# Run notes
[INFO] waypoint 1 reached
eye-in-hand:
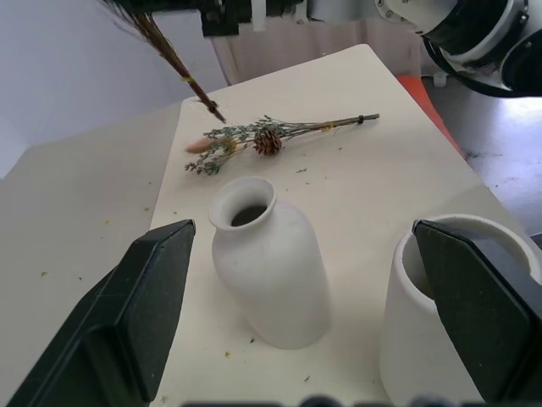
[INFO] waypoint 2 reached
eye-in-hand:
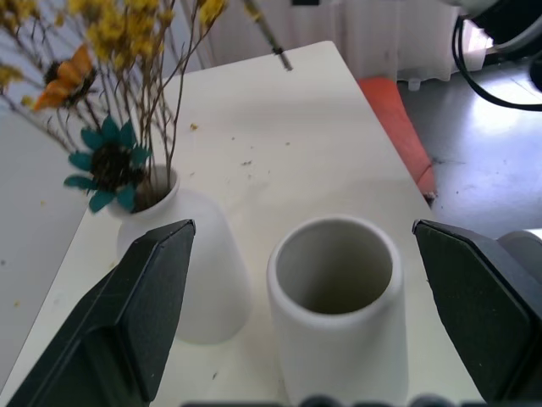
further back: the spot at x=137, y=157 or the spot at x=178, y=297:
the spot at x=137, y=157
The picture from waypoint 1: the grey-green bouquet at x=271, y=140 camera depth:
0.467 m
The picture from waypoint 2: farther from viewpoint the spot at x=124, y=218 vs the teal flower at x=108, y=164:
the spot at x=124, y=218
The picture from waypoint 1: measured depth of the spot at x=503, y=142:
1.276 m
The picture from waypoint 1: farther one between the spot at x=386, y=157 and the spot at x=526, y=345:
the spot at x=386, y=157
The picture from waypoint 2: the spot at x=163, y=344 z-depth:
0.076 m
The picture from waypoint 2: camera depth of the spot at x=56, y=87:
0.137 m
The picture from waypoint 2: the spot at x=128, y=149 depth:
0.165 m
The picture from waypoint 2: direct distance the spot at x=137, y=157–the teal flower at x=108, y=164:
0.014 m
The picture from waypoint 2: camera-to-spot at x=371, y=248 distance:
0.152 m
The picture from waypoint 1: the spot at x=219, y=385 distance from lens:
0.260 m
